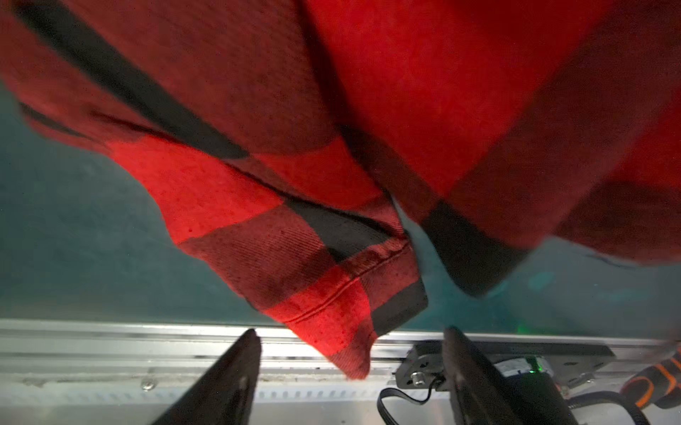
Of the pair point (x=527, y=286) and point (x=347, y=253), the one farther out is point (x=527, y=286).
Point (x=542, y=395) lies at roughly 0.190 m from the camera.
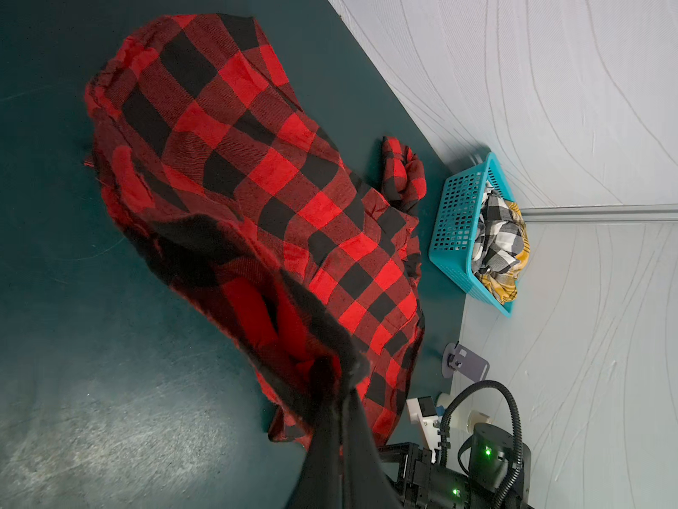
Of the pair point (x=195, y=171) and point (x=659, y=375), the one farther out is point (x=659, y=375).
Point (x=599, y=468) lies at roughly 0.548 m from the camera.
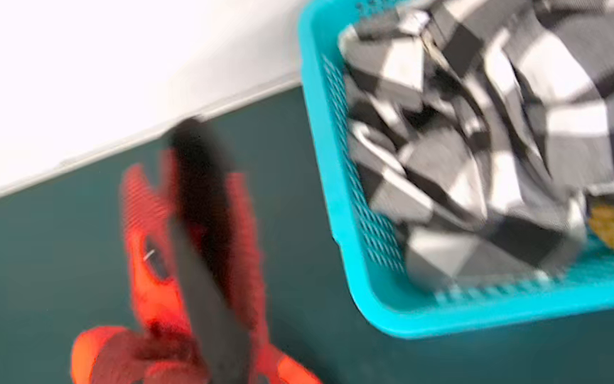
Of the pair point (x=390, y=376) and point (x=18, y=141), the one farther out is point (x=18, y=141).
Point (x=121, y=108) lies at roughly 0.500 m from the camera.
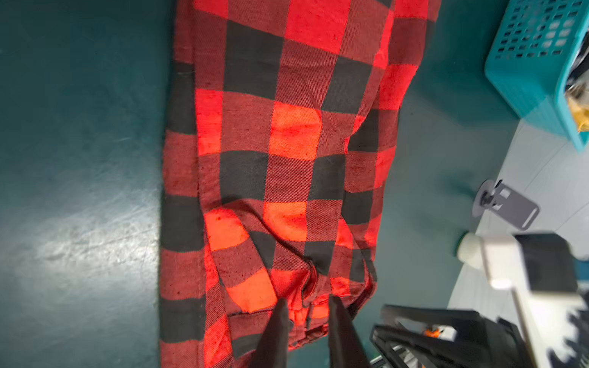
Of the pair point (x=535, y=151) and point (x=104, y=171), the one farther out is point (x=535, y=151).
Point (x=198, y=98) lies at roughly 0.157 m from the camera.
